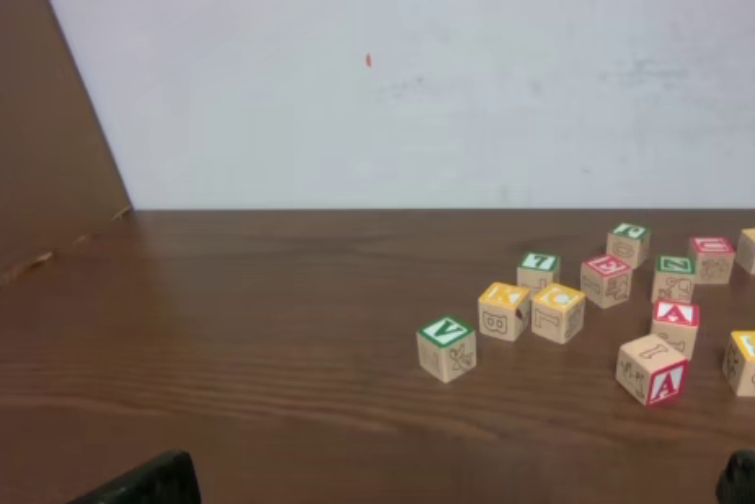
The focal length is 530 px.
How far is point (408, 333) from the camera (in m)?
0.420
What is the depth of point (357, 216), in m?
0.633
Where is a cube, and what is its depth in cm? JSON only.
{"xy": [651, 364], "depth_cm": 32.2}
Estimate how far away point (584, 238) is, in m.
0.538
